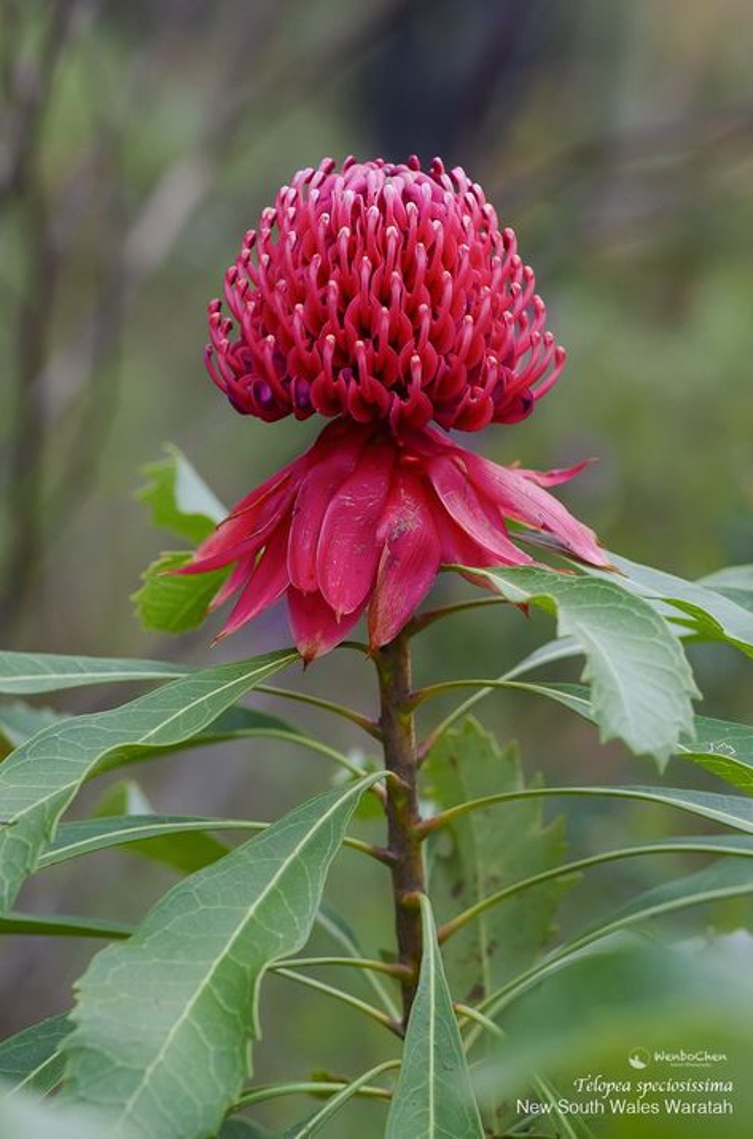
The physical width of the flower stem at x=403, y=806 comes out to 0.3 in.
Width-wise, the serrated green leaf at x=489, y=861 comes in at 1.7 in.
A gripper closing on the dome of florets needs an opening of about 3.5 in.
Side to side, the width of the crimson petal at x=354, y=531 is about 0.6 in.
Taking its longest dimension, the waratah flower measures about 5.2 in.
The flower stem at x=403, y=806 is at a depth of 23.3 in.
